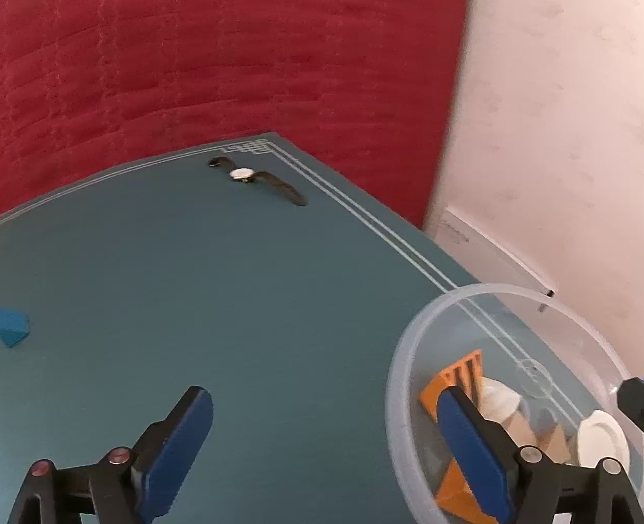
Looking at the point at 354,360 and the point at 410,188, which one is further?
the point at 410,188

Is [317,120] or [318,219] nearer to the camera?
[318,219]

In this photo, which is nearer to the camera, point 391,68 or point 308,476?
point 308,476

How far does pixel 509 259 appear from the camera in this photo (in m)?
0.718

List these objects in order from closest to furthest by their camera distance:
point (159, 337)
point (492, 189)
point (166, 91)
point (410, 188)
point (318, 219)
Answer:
point (159, 337)
point (318, 219)
point (166, 91)
point (492, 189)
point (410, 188)

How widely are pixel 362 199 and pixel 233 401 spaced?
27.9 centimetres

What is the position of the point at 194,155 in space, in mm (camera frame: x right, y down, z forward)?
(-203, -174, 459)

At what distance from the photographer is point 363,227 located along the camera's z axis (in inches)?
12.86

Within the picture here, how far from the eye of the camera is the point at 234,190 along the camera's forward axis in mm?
369

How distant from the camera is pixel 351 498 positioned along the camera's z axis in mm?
128

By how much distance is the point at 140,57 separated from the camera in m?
0.364

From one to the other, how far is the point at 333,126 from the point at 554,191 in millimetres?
517

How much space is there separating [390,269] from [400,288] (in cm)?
2.4

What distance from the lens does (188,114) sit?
46.4cm

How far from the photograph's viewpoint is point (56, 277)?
232 mm

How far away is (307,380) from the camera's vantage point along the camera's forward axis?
7.23 inches

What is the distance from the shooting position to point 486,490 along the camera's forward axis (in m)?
0.060

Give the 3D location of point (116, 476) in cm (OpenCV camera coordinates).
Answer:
(-5.1, 5.0, 5.2)

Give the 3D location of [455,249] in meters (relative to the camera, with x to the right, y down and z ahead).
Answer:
(0.394, -0.045, 0.885)

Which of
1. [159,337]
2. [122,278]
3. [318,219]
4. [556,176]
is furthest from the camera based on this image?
[556,176]

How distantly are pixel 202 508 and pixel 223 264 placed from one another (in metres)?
0.191

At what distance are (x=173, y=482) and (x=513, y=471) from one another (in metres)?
0.092

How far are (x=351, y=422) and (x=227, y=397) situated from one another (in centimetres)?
7.5
